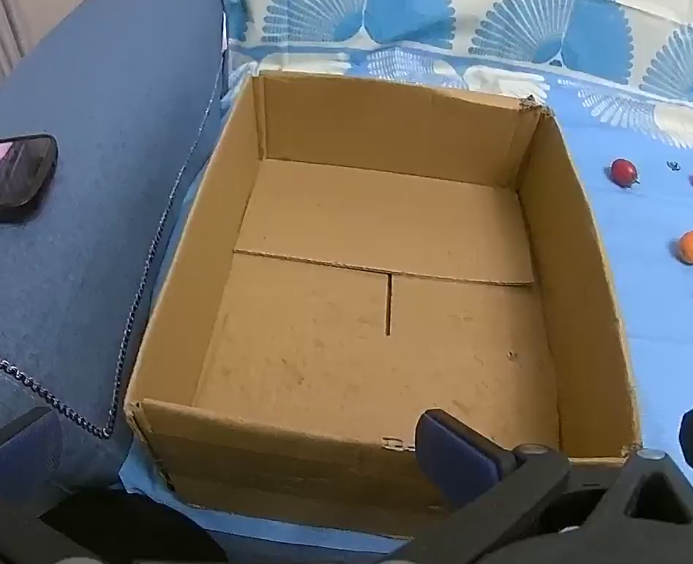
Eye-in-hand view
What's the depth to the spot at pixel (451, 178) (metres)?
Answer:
0.537
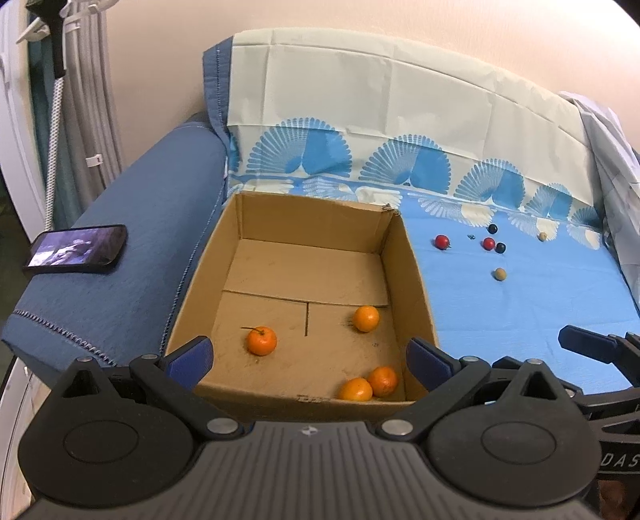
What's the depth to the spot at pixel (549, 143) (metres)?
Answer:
0.678
